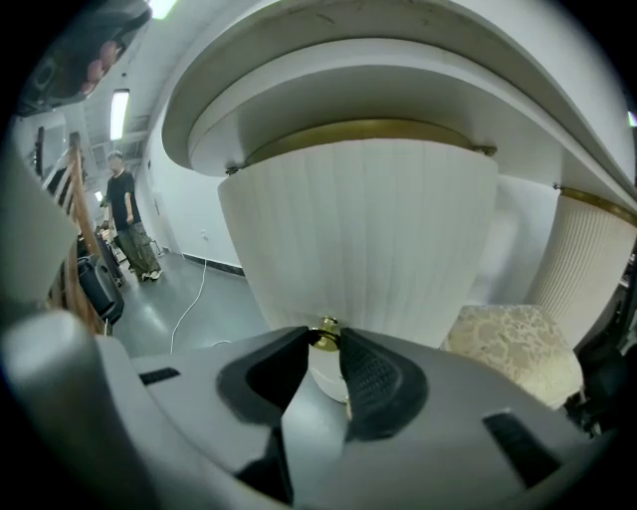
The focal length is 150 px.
how far behind the surface at <261, 331>, depth-wise, is the surface at <242, 310>?
A: 14.0 centimeters
B: 21.0 centimeters
A
how far behind the surface at <258, 339>, depth-wise, is the surface at <184, 296>?
A: 93.0 centimeters
B: 168.7 centimeters
A
how far behind the surface at <421, 357>, depth-wise, is the surface at <194, 183>?
A: 58.2 centimeters
B: 99.1 centimeters
B
The surface at <194, 183> to the surface at <184, 296>, how far?
A: 100.9 centimeters
B: 213.7 centimeters
C: 452.8 centimeters
D: 47.6 centimeters
A
Quick one: depth of the surface at <277, 349>?
A: 13.2 centimeters
B: 7.4 centimeters
B
How far do you reckon the surface at <421, 357> is from the surface at <242, 310>?
A: 37.8 centimeters
B: 63.8 centimeters
C: 181.9 centimeters
D: 107.7 centimeters
D
